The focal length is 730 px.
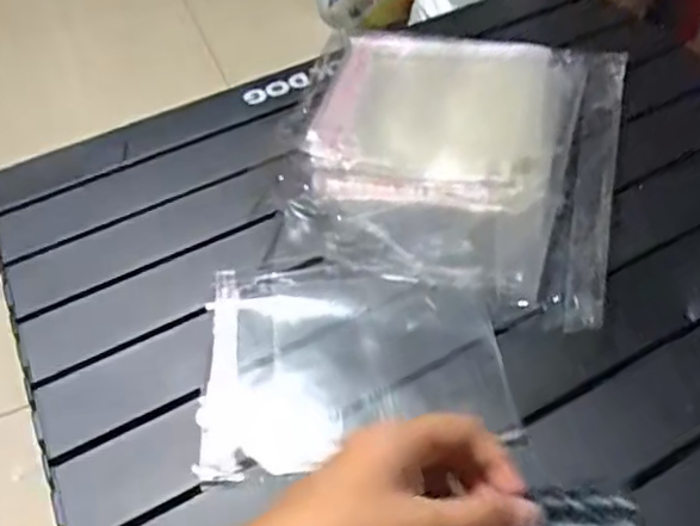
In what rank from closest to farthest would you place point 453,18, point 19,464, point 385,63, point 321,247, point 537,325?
1. point 537,325
2. point 321,247
3. point 385,63
4. point 453,18
5. point 19,464

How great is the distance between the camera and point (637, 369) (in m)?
0.429

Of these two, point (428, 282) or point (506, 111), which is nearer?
point (428, 282)

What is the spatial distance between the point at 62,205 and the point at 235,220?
0.139m

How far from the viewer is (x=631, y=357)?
17.14 inches

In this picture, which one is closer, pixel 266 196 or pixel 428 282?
pixel 428 282

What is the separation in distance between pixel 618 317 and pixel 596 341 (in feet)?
0.079

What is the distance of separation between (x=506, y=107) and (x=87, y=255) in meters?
0.340

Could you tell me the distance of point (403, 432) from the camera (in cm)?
31.8

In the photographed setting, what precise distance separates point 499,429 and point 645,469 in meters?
0.079

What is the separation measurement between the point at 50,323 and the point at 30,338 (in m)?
0.016

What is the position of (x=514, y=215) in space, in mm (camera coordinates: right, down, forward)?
(116, -34, 507)

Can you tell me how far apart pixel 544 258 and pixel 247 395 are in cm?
21.0

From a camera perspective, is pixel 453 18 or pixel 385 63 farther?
pixel 453 18

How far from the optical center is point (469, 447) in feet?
1.078

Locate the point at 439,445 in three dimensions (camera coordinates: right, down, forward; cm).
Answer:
(3.9, 7.9, 32.1)

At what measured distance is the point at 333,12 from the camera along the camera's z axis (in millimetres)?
1456

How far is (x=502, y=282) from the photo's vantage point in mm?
469

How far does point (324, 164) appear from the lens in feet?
1.822

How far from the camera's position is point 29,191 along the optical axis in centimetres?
60.1

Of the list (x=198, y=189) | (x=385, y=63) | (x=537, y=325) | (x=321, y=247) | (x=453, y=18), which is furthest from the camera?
(x=453, y=18)

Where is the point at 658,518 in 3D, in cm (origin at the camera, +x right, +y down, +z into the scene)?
(15.6, 12.8, 36.5)

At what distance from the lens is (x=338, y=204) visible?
534 mm
